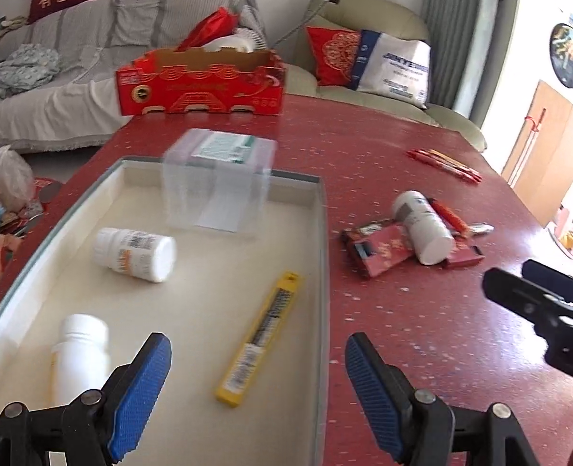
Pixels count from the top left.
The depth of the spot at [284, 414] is 14 centimeters.
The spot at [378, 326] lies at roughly 20 centimeters from the camera.
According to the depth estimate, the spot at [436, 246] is 24 centimeters from the camera.
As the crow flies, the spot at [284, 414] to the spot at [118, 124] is 129 centimeters.
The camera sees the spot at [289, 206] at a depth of 28 centimeters.
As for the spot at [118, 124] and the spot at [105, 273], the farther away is the spot at [118, 124].
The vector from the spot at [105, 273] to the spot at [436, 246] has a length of 28 centimeters.
